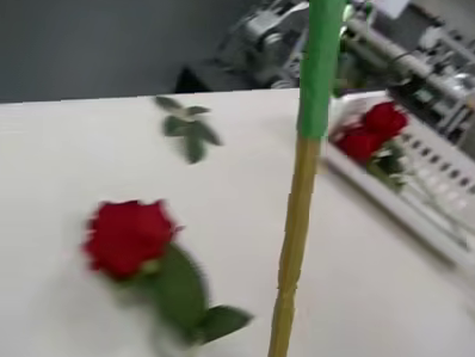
For my lab report, what is the width of the red rose at 121,241 (inches)? Return JSON.
=> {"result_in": 2.8}
Estimate how far from the lens the red rose at 121,241 is. Answer in inches. Return JSON.
=> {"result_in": 14.6}
